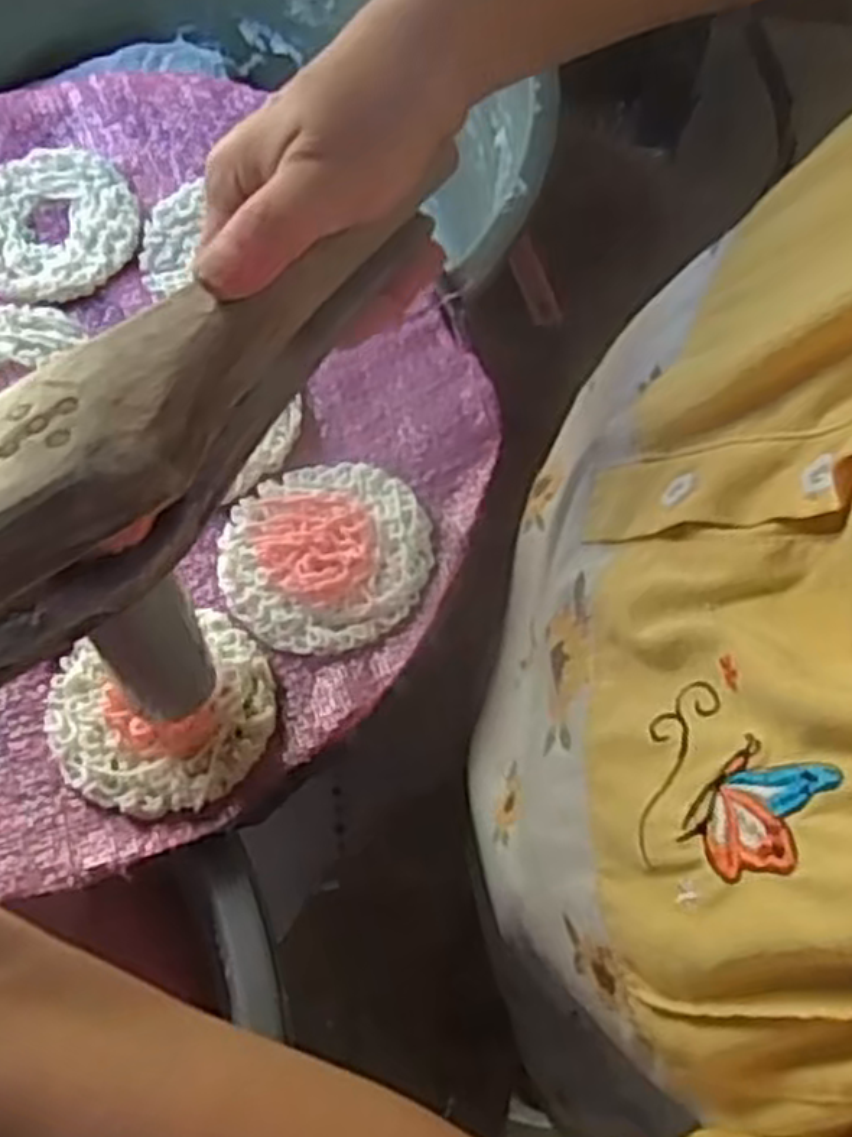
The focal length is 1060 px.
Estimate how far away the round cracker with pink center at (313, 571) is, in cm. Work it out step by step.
Edge pixels: (216, 560), (436, 560)
True size ≈ 8.4 cm
Size in pixels = 436 - 216 = 220 px
Distance = focal length · true size / size in pixels = 1060 · 8.4 / 220 = 40.5 cm
